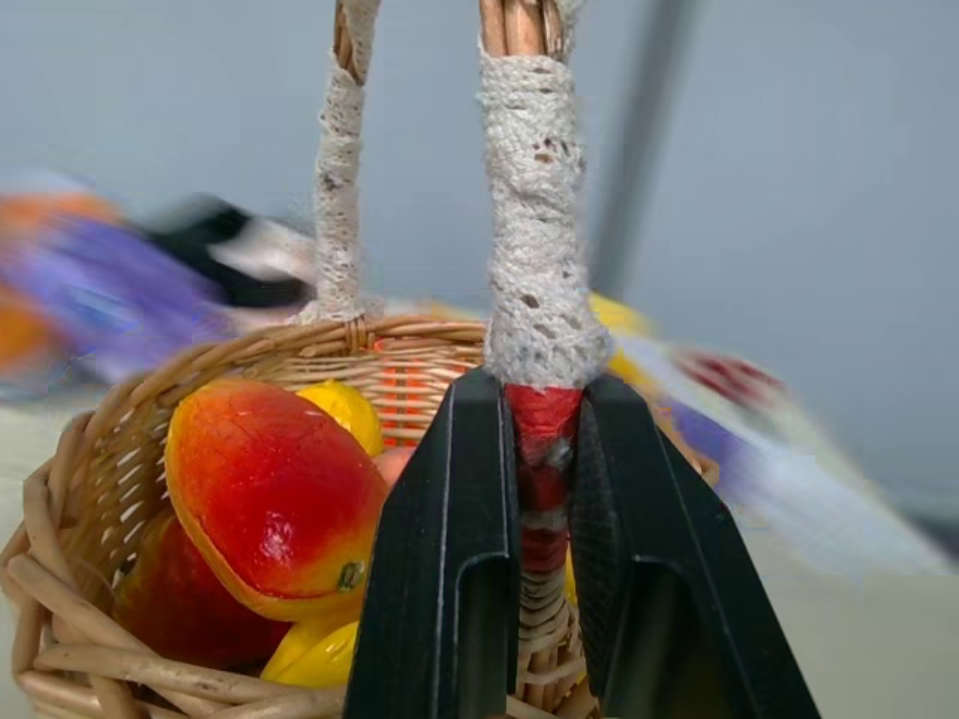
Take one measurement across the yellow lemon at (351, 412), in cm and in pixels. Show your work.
Real span ≈ 3.4 cm
Opposite edges: (317, 384), (381, 438)
Span in the image = √((381 − 317)² + (438 − 384)²) = 84 px
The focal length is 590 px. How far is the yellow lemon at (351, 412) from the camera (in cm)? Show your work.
Depth = focal length × real span / span in the image = 590 × 3.4 / 84 = 23.9 cm
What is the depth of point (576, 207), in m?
0.082
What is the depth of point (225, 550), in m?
0.135
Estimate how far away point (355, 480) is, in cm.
16.3
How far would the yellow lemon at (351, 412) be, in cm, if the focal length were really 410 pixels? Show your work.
Depth = focal length × real span / span in the image = 410 × 3.4 / 84 = 16.6 cm
